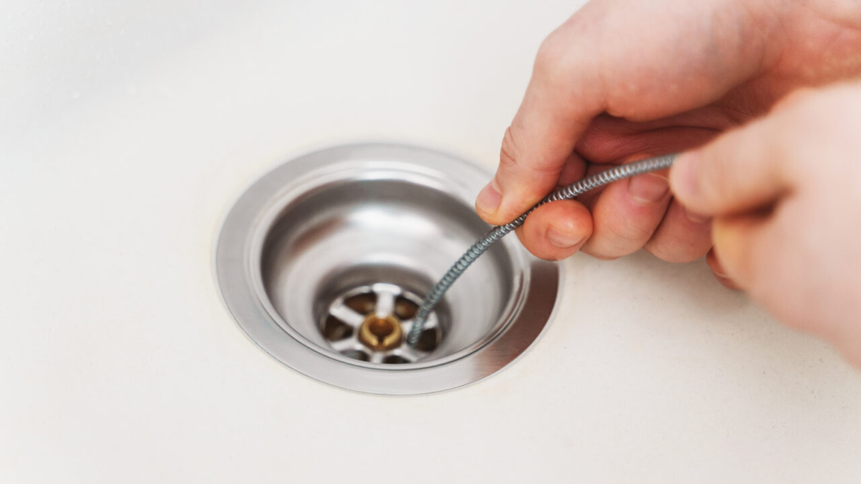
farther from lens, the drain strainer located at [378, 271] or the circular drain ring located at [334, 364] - the drain strainer
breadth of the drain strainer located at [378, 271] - 117 millimeters
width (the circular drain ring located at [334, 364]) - 102 millimeters
